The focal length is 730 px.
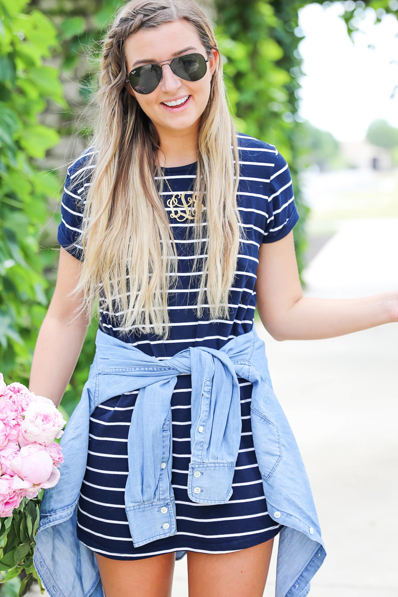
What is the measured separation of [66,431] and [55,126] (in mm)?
2487

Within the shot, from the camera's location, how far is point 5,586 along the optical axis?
2524 millimetres

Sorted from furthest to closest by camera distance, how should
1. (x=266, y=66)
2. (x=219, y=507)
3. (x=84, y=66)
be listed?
(x=266, y=66), (x=84, y=66), (x=219, y=507)

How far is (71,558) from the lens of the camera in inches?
60.9

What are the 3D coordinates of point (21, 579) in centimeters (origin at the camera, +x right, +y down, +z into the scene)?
(-65, 103, 271)

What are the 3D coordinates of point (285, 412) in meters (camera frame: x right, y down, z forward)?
(0.59, 0.77, 4.99)

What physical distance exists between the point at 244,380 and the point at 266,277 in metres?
0.24

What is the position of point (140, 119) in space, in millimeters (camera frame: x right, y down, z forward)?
(-125, -384, 1570)

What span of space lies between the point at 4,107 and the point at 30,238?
1.59 feet

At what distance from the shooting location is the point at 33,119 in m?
2.56

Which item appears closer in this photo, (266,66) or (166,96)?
(166,96)

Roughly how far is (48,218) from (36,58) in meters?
0.74

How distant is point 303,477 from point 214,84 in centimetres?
83

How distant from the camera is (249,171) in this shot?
4.96 ft

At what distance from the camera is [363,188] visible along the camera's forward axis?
177ft

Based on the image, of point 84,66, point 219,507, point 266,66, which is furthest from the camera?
point 266,66

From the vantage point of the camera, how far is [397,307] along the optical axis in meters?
1.47

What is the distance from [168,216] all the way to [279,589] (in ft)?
2.66

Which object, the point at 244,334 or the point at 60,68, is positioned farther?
the point at 60,68

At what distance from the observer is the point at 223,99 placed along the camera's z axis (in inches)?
60.6

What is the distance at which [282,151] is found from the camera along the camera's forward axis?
6.73 meters

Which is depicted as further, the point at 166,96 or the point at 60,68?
the point at 60,68

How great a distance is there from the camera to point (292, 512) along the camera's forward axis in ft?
4.66
